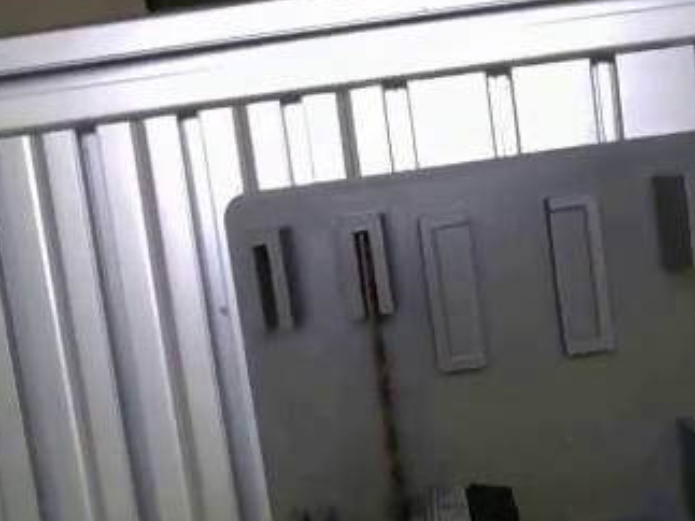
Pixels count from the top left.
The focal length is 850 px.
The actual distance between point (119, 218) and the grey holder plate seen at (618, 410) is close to 20.5 centimeters.
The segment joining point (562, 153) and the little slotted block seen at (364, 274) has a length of 8.7 centimeters.
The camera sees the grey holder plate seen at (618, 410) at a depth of 31.6 centimeters.
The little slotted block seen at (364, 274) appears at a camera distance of 30.0 centimeters.
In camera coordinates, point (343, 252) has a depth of 30.8 centimeters.
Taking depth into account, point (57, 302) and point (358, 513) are 14.3 centimeters apart.
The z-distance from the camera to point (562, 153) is 31.2 centimeters.
